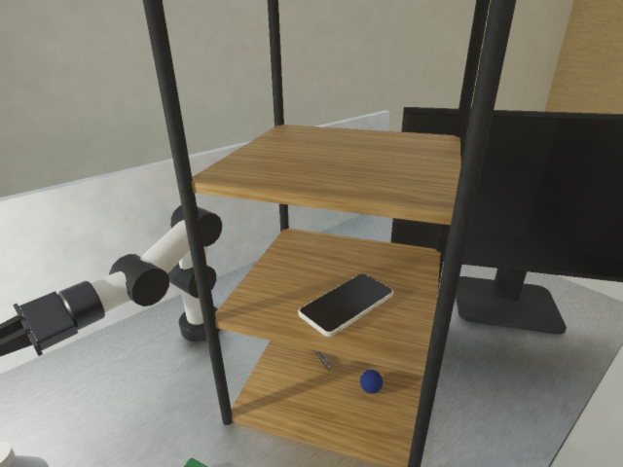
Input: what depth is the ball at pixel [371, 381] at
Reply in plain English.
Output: It's roughly 670 millimeters from the lens.
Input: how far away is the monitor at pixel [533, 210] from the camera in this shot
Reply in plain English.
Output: Looks like 798 millimeters.
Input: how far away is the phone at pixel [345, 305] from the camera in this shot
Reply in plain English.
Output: Estimated at 567 millimeters.
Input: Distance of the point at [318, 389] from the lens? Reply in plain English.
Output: 699 millimeters from the camera.
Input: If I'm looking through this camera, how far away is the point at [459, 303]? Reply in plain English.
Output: About 911 millimeters.
